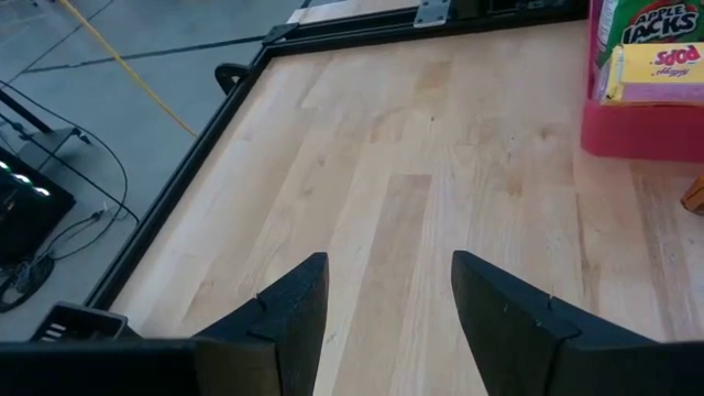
Prompt: Which way along the left-right axis of the frame is the hand from the black basket at 74,322?
Response: Right

Prompt: Consider the pink tray at 656,132. Is the black basket at 74,322 to its right or its left in the image?
Response: Left

Prompt: Up or down in the image: which way must the black basket at 74,322 move to reach the pink tray at 656,132?
Response: Up

Prompt: Would going 9 cm forward take the gripper's fingertips beyond the black basket at 74,322? (yes/no)
Response: No

